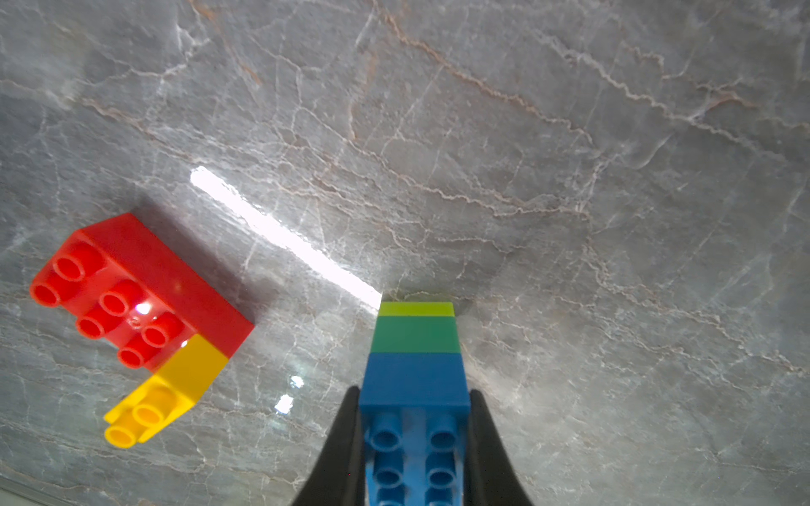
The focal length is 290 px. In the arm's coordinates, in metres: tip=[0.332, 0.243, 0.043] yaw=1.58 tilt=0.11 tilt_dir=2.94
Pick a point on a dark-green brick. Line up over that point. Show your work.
Dark-green brick: pixel (414, 335)
Where the gripper would land: (412, 407)
Gap right in the image: about 0.001 m
Gap up in the image: about 0.015 m
Image right, in the arm's axes = (cos(yaw), sin(yaw)) = (cos(1.58), sin(1.58)) = (-0.009, 1.000)
Image up, in the arm's axes = (-sin(yaw), cos(yaw)) = (-1.000, -0.009)
Move = gap right * image right + gap up * image up = 0.001 * (-0.009, 1.000) + 0.015 * (-1.000, -0.009) = (-0.015, 0.001) m
Target = tip + move = (0.332, 0.243) + (-0.015, 0.001) = (0.317, 0.244) m
Distance to move = sqrt((-0.015)^2 + 0.001^2) = 0.015 m
Already lined up (within 0.02 m)? 0.015 < 0.02, so yes
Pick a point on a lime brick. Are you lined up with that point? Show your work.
Lime brick: pixel (417, 309)
Where the gripper would land: (412, 407)
Gap right in the image: about 0.003 m
Gap up in the image: about 0.016 m
Image right, in the arm's axes = (cos(yaw), sin(yaw)) = (cos(1.58), sin(1.58)) = (-0.009, 1.000)
Image up, in the arm's axes = (-sin(yaw), cos(yaw)) = (-1.000, -0.009)
Move = gap right * image right + gap up * image up = 0.003 * (-0.009, 1.000) + 0.016 * (-1.000, -0.009) = (-0.016, 0.003) m
Target = tip + move = (0.332, 0.243) + (-0.016, 0.003) = (0.316, 0.246) m
Distance to move = sqrt((-0.016)^2 + 0.003^2) = 0.016 m
Lined up (within 0.02 m)? 0.016 < 0.02, so yes
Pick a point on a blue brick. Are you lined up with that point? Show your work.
Blue brick: pixel (414, 377)
Where the gripper would land: (412, 407)
Gap right in the image: about 0.001 m
Gap up in the image: about 0.014 m
Image right, in the arm's axes = (cos(yaw), sin(yaw)) = (cos(1.58), sin(1.58)) = (-0.009, 1.000)
Image up, in the arm's axes = (-sin(yaw), cos(yaw)) = (-1.000, -0.009)
Move = gap right * image right + gap up * image up = 0.001 * (-0.009, 1.000) + 0.014 * (-1.000, -0.009) = (-0.014, 0.001) m
Target = tip + move = (0.332, 0.243) + (-0.014, 0.001) = (0.318, 0.244) m
Distance to move = sqrt((-0.014)^2 + 0.001^2) = 0.014 m
Lined up (within 0.02 m)? 0.014 < 0.02, so yes
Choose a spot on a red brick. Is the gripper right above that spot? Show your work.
Red brick: pixel (132, 285)
Where the gripper would land: (412, 407)
Gap right in the image: about -0.099 m
Gap up in the image: about 0.033 m
Image right, in the arm's axes = (cos(yaw), sin(yaw)) = (cos(1.58), sin(1.58)) = (-0.009, 1.000)
Image up, in the arm's axes = (-sin(yaw), cos(yaw)) = (-1.000, -0.009)
Move = gap right * image right + gap up * image up = -0.099 * (-0.009, 1.000) + 0.033 * (-1.000, -0.009) = (-0.032, -0.099) m
Target = tip + move = (0.332, 0.243) + (-0.032, -0.099) = (0.300, 0.144) m
Distance to move = sqrt((-0.032)^2 + (-0.099)^2) = 0.104 m
Lined up (within 0.02 m)? 0.104 >= 0.02, so no
